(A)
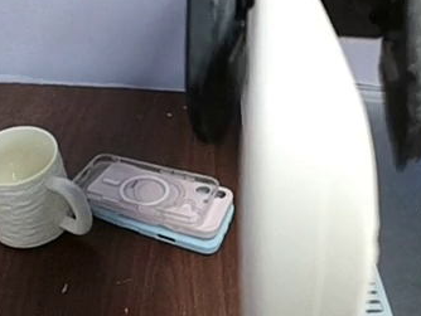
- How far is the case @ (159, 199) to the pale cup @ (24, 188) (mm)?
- My estimate is 141 mm.
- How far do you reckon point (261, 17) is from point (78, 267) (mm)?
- About 381 mm.
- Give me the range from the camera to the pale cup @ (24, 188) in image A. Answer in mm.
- The pale cup @ (24, 188) in image A sits about 367 mm away.
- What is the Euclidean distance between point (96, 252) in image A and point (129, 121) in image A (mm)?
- I'd say 228 mm.
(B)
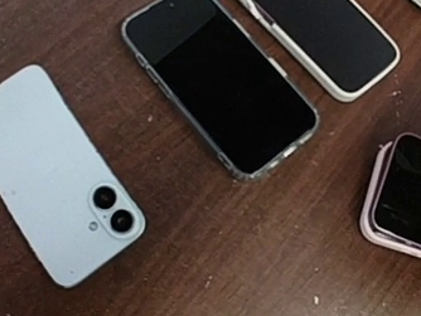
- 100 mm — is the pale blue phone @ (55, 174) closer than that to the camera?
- no
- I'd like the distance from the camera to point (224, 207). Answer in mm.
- Depth: 271 mm.
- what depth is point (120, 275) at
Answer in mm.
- Point (120, 275) sits about 253 mm away.
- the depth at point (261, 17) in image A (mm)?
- 69 mm, roughly.
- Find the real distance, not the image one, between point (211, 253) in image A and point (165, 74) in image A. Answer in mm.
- The distance is about 378 mm.
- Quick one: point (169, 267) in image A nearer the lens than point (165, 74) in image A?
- yes
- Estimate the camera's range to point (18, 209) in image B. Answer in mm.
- 253 mm, roughly.
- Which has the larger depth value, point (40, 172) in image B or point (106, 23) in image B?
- Point (106, 23) in image B is the farther one.
